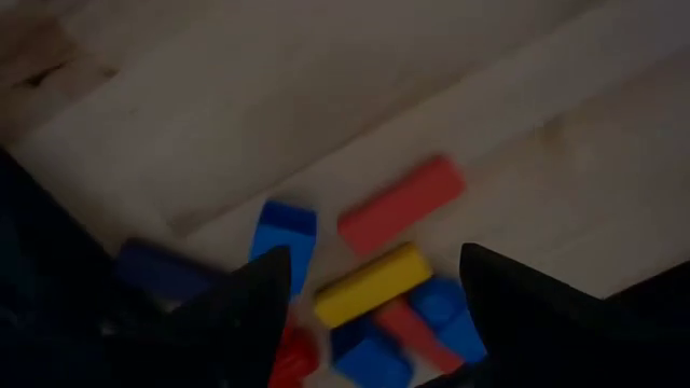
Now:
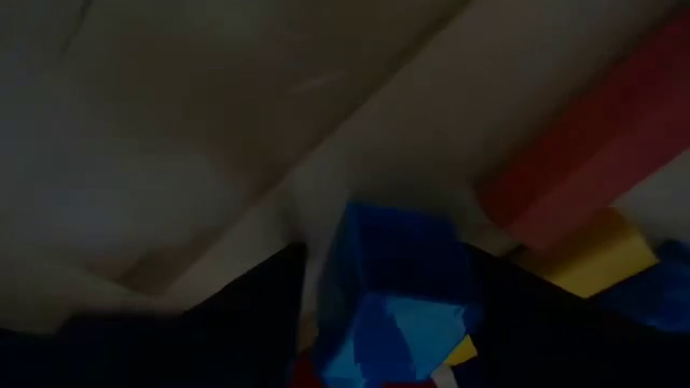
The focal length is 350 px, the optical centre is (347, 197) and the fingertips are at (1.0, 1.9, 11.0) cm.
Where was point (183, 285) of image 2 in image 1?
[198, 235]
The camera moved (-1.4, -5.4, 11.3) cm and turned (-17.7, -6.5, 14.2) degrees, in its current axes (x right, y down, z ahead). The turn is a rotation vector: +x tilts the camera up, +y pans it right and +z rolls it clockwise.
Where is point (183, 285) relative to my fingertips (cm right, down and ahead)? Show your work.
Same point in image 1: (198, 235)
Lens distortion: small
Corrected for the turn = (198, 235) rotated by (17.7, 6.5, -14.2) degrees = (243, 157)
Disparity in y = 157 - 285 = -128 px
Pixels from centre = 157 - 197 = -40 px
Depth = (focal length * move down - pixels from centre * move ahead) / disparity = (350 * (-5.4) - (-40) * 11.3) / (-128) = (-1890 - (-452)) / (-128) = -1438 / (-128) = 11.2 cm
Right of the camera = (x - centre x) * depth / focal length = (183 - 347) * 11.2 / 350 = -5.2 cm
Down from the camera = (y - centre y) * depth / focal length = (285 - 197) * 11.2 / 350 = 2.8 cm
From the fingertips = (right, down, depth) - fingertips = (-5.2, 2.8, 11.2) - (1.0, 1.9, 11.0) = (-6.2, 0.9, 0.2) cm
Would closing now pinch that exact spot? no
